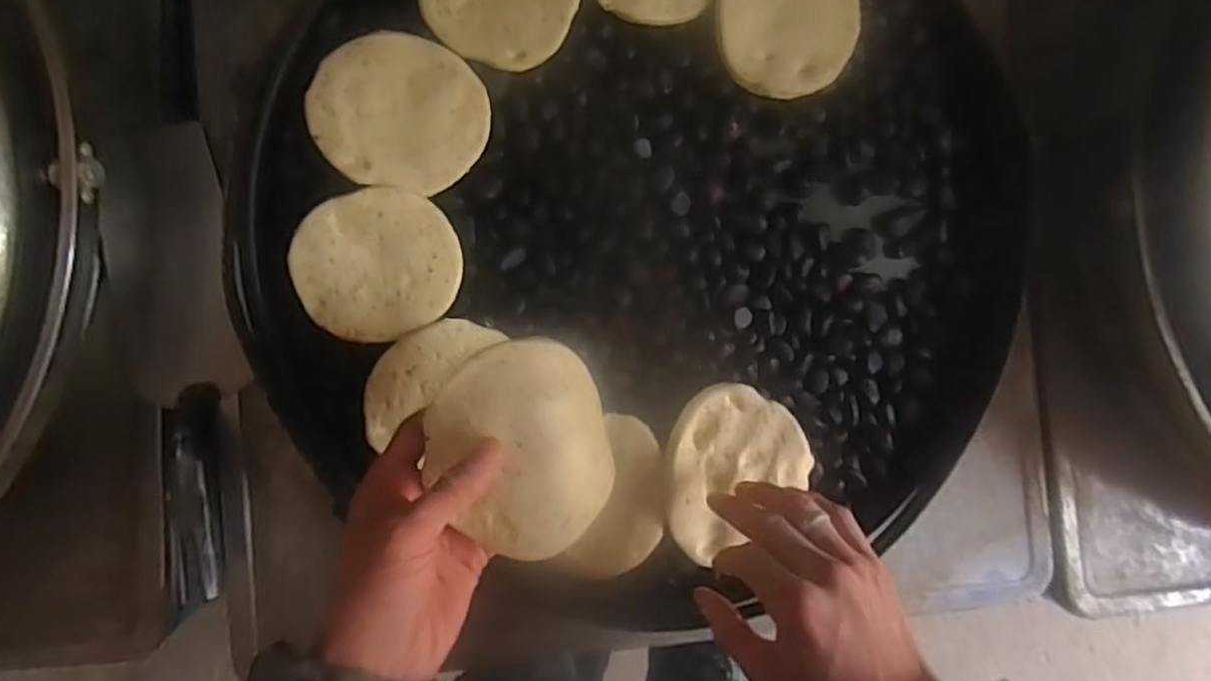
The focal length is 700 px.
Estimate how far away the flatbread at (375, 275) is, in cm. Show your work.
Endpoints: (287, 265), (464, 265)
Actual size ≈ 11.9 cm
Size in the image = 464 - 287 = 177 px
Depth = focal length * actual size / size in the image = 700 * 11.9 / 177 = 47.1 cm
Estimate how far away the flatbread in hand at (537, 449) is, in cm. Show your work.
Endpoints: (525, 337), (525, 561)
Actual size ≈ 12.3 cm
Size in the image = 561 - 337 = 224 px
Depth = focal length * actual size / size in the image = 700 * 12.3 / 224 = 38.4 cm
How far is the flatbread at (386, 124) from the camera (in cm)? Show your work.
Endpoints: (304, 111), (491, 111)
Actual size ≈ 12.9 cm
Size in the image = 491 - 304 = 187 px
Depth = focal length * actual size / size in the image = 700 * 12.9 / 187 = 48.3 cm
